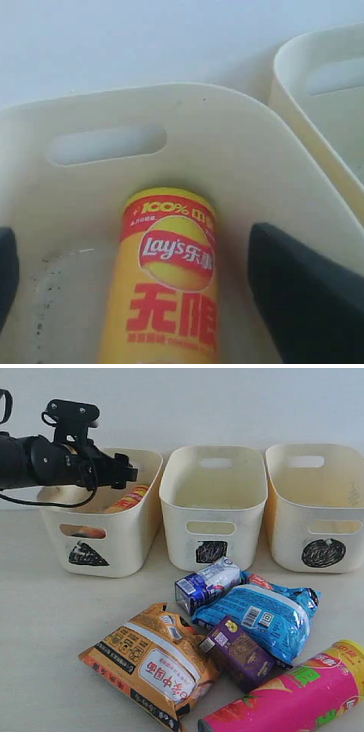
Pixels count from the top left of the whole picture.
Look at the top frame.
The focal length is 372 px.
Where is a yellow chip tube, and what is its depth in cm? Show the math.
Pixel: (170, 296)
Edge pixels: (114, 275), (216, 275)
Apparent span = 216 − 114 = 102 px
Physical span ≈ 5.7 cm
Distance = focal length × physical span / apparent span = 372 × 5.7 / 102 = 20.8 cm
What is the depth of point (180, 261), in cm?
20.6
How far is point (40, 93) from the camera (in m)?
0.214
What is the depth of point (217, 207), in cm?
25.0
